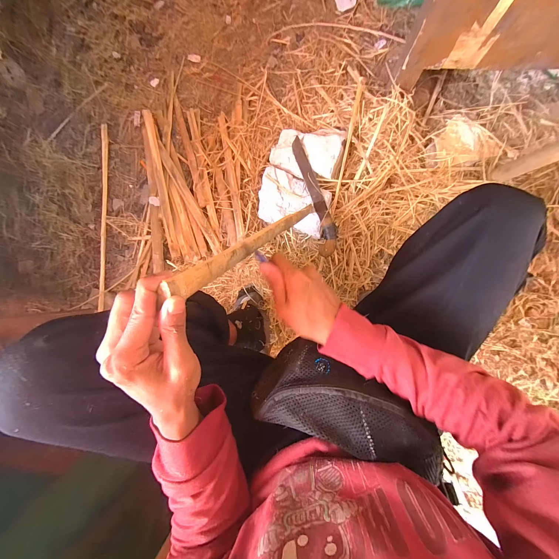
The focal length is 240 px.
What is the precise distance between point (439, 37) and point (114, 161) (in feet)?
3.222

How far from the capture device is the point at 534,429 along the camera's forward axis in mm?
230

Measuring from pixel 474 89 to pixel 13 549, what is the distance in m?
1.470

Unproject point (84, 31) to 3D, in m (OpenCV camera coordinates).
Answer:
(-0.728, -0.928, 0.914)

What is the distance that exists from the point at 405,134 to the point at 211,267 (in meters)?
0.668

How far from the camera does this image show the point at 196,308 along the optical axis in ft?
1.463

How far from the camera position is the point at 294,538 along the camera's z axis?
21.7 centimetres

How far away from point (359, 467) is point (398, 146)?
0.716m

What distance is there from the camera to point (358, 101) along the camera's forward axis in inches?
25.38

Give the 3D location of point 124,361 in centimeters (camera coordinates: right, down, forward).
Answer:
(-11.7, 6.2, 18.4)

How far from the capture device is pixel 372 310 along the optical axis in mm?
363

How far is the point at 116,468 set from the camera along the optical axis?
50.1cm

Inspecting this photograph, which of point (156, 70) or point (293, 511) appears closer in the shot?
point (293, 511)

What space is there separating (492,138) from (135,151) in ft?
3.617

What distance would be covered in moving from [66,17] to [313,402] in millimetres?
1559

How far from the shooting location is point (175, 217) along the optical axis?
78.8 cm

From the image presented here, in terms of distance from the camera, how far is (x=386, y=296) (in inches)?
13.93

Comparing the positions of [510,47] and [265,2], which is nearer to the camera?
[510,47]

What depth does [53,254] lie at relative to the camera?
33.99 inches

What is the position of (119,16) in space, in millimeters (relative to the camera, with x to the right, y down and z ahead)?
(-578, -949, 883)

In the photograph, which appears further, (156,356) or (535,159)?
(535,159)

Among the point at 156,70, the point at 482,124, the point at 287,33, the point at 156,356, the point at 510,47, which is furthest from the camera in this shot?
the point at 156,70

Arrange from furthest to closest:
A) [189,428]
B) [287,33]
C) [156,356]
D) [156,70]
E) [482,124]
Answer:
[156,70] → [287,33] → [482,124] → [189,428] → [156,356]
